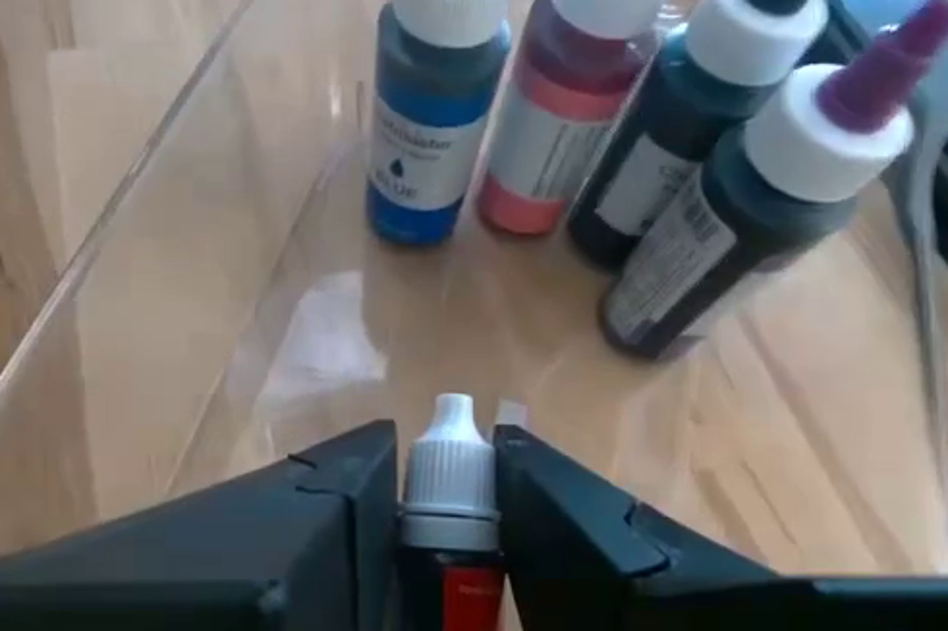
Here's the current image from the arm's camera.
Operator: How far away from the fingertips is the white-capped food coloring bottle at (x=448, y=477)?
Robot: Distance is 18mm.
